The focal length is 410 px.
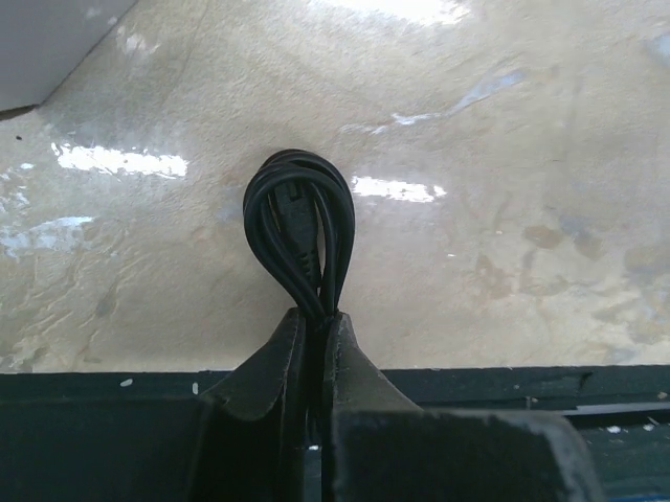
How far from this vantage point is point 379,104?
0.132m

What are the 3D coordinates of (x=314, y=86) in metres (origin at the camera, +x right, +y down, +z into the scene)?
(-0.008, -0.052, 0.126)

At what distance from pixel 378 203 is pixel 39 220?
0.361ft

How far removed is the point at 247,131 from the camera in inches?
5.02

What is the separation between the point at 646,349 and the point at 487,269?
11.3 cm

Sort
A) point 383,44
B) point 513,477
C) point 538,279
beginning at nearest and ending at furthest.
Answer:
point 513,477 < point 383,44 < point 538,279

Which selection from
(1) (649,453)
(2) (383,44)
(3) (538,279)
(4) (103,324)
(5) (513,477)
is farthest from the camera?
(1) (649,453)

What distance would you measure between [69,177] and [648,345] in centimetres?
26.3

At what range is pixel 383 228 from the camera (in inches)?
5.92

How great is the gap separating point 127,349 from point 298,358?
82 millimetres

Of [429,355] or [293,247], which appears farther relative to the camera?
[429,355]

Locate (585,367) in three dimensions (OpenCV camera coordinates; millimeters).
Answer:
(126, 58, 208)

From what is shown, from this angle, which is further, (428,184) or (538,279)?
(538,279)

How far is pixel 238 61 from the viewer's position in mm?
119

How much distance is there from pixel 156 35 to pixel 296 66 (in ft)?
0.130

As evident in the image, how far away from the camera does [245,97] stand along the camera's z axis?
12.3 centimetres

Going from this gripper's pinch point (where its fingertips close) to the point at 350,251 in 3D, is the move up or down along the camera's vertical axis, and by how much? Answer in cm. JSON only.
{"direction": "up", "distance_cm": 2.5}

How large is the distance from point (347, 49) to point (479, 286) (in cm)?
10.5

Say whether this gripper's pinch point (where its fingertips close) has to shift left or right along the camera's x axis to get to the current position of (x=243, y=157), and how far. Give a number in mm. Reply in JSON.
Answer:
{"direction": "left", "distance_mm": 23}

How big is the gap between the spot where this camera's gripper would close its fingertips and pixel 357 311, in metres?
0.021

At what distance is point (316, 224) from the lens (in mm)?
135

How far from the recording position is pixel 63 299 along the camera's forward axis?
139 millimetres

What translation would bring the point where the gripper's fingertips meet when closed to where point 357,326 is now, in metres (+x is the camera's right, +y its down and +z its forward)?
(0.015, 0.005, 0.019)

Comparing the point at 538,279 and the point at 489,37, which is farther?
the point at 538,279

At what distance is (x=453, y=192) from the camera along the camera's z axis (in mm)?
150

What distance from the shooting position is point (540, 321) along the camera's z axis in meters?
0.185

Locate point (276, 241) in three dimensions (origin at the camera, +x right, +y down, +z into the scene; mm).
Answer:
(-20, -4, 127)
